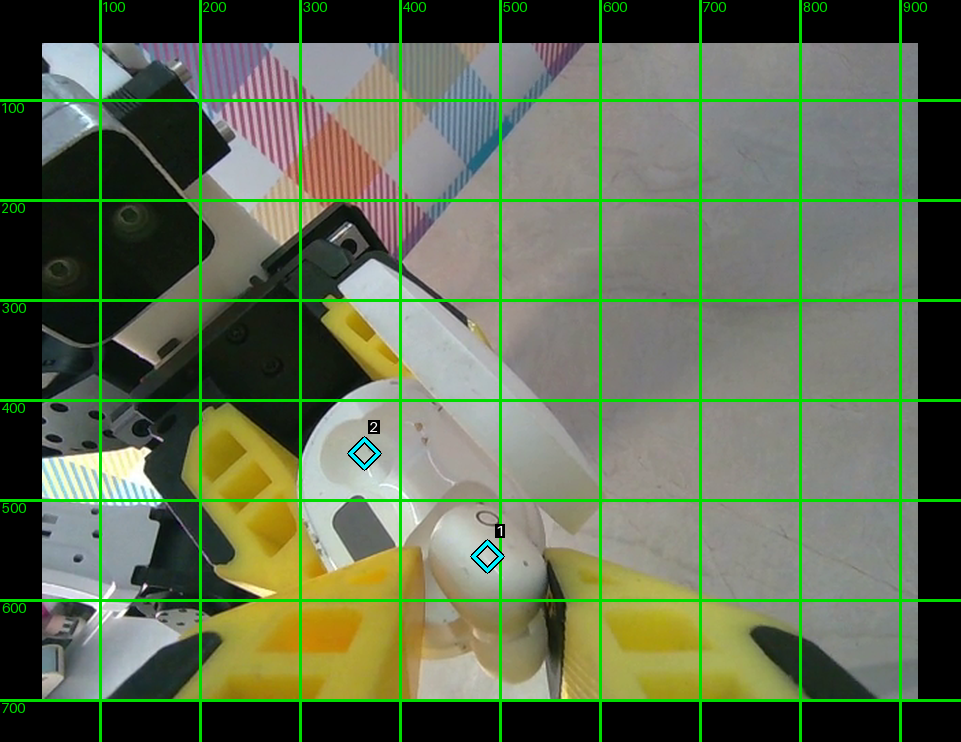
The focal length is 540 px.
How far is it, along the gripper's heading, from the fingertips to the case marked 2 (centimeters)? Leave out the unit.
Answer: 2.5
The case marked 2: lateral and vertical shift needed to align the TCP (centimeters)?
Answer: left 2.4 and up 0.8
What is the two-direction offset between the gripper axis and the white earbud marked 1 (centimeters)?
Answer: right 0.1 and up 1.4
